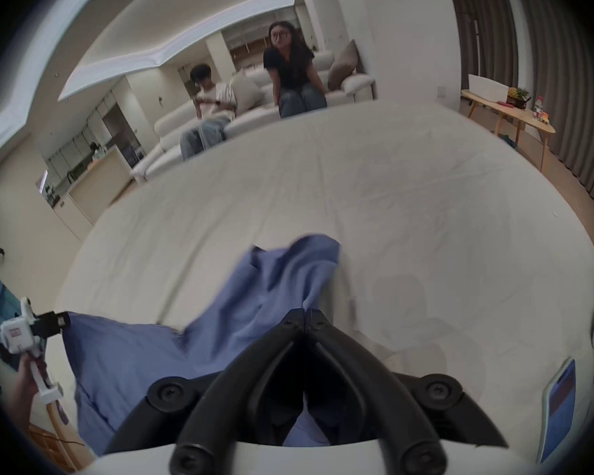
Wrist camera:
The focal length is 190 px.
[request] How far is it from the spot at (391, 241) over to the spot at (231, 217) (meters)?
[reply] 0.255 m
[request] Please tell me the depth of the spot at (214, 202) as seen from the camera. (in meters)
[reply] 0.379 m
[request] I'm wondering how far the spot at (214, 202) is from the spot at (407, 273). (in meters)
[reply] 0.365 m
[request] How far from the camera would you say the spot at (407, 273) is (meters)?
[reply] 0.180 m
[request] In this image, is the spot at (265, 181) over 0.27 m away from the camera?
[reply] yep
